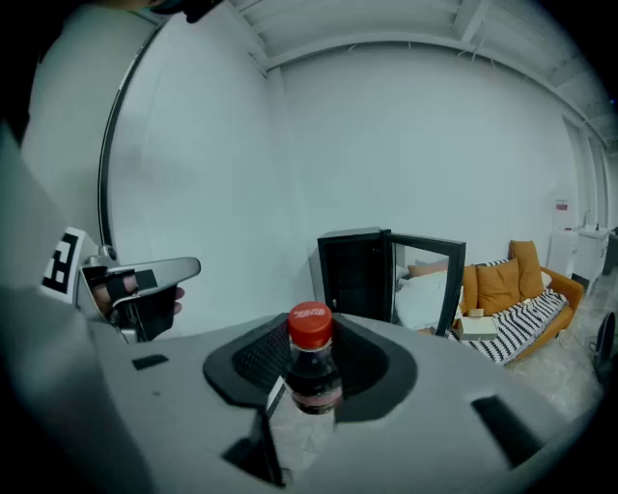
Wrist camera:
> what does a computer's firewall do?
filters network traffic
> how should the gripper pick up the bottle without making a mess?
grip it gently around the sides and keep it upright as you lift.
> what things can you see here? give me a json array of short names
["bottle", "mini fridge", "sofa", "cushions", "patterned blanket", "wall", "gripper"]
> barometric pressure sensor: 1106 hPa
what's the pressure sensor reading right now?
it's reading 1106 hPa.
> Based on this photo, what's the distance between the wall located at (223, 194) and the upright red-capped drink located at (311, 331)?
71.9 centimeters
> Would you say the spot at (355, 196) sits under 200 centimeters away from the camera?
yes
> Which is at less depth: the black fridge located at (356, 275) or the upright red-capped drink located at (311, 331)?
the upright red-capped drink
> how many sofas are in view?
there's just one sofa.
